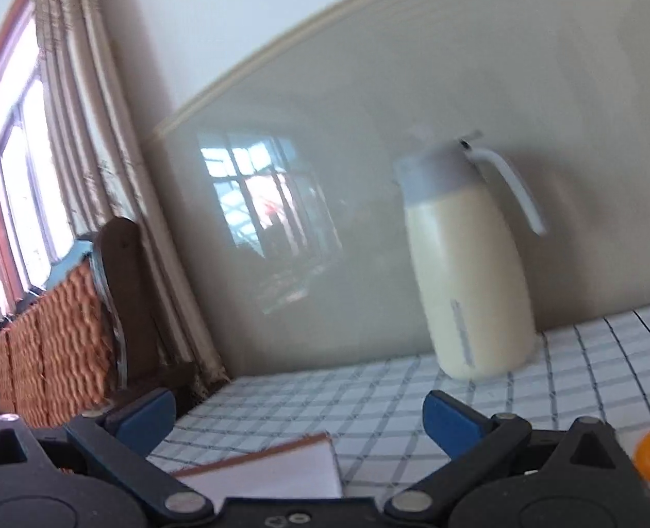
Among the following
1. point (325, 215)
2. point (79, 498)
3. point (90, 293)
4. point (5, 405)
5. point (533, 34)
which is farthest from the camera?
point (5, 405)

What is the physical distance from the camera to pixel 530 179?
46.4 centimetres

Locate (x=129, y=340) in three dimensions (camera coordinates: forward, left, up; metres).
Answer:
(0.673, 0.382, -0.144)

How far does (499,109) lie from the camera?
0.464 m

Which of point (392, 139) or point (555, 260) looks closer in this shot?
point (555, 260)

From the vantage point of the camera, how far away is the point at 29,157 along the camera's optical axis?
4.259 feet

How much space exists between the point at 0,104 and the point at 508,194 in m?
2.472

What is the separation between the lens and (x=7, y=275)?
153.3 centimetres

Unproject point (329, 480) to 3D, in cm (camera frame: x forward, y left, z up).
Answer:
(31.5, -0.7, -19.9)

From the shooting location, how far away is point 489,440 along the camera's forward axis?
7.3 centimetres

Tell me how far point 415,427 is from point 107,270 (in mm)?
629

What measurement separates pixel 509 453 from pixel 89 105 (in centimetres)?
98.9

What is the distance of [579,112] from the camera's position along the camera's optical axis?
0.409 m

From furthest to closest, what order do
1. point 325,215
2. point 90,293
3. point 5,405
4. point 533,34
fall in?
point 5,405
point 90,293
point 325,215
point 533,34

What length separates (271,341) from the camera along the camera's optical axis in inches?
28.70

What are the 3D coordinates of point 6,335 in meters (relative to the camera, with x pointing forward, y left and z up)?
(1.187, 1.339, -0.266)

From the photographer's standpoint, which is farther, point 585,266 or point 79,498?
point 585,266

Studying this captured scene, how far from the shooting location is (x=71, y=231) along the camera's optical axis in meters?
0.859

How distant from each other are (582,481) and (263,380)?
66.3 centimetres

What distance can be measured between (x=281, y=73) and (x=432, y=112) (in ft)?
0.882

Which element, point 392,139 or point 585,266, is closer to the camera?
point 585,266

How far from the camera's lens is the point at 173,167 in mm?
762

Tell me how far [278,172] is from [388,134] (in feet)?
0.666
